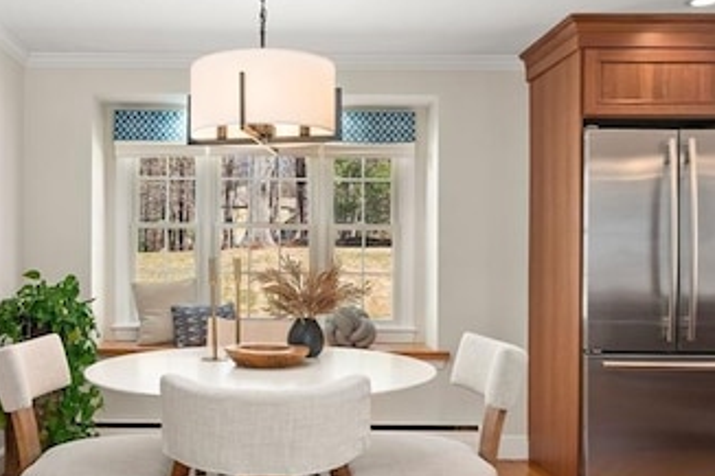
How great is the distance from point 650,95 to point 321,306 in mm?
2347

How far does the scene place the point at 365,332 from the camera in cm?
452

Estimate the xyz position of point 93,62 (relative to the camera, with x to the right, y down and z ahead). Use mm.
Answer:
(-1566, -1036, 4629)

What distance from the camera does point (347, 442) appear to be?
1.80 m

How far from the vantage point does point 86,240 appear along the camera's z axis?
181 inches

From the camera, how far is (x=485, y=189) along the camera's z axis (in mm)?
4902

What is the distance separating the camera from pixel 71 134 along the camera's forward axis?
15.2ft

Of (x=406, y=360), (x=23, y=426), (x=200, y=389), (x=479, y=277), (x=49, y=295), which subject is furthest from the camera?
(x=479, y=277)

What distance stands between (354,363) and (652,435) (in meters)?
2.09

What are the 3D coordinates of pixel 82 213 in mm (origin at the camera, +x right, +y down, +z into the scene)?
(-1646, -146, 4612)

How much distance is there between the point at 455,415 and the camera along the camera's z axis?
15.9 feet

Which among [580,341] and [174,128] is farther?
[174,128]

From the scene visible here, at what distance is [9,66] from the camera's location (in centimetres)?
431

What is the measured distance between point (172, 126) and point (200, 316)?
126 cm

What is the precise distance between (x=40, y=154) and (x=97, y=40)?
780mm

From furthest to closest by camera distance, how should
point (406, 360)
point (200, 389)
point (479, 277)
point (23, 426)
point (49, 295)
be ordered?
point (479, 277) > point (49, 295) > point (406, 360) > point (23, 426) > point (200, 389)

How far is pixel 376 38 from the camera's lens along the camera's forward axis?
4.47 m

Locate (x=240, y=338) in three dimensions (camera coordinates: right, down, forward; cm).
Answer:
(-44, 37, 290)

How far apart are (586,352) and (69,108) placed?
3189 mm

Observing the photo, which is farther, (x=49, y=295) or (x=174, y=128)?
(x=174, y=128)

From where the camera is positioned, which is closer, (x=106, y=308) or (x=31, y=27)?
(x=31, y=27)

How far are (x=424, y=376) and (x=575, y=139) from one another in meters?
2.16

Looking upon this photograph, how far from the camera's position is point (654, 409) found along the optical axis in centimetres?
411
